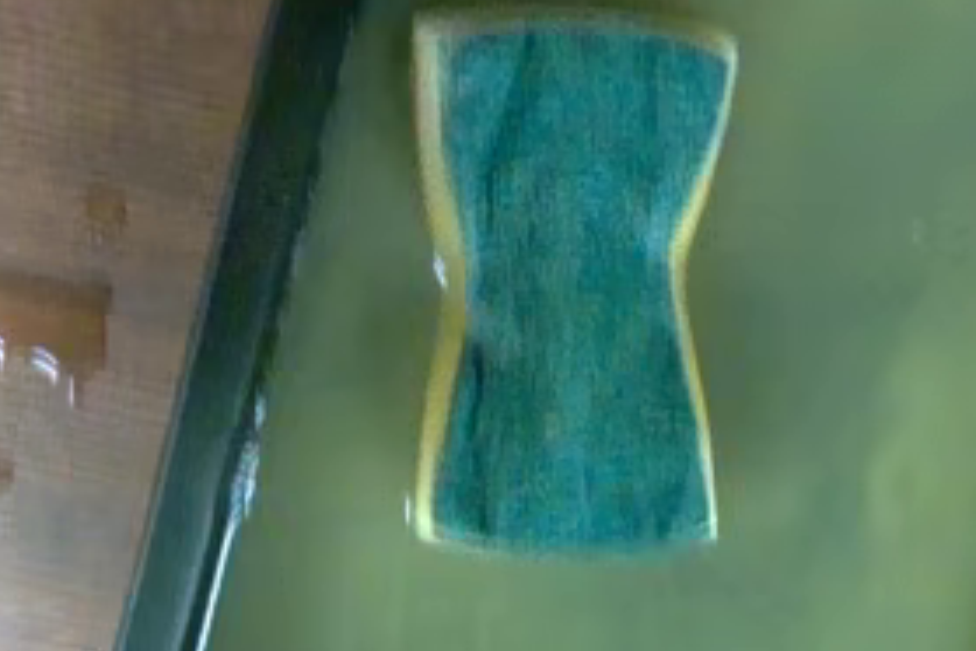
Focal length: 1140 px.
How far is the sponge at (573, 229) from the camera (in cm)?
19.2
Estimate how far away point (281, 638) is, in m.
0.222
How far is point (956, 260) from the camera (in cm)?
22.5
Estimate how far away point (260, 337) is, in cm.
20.6
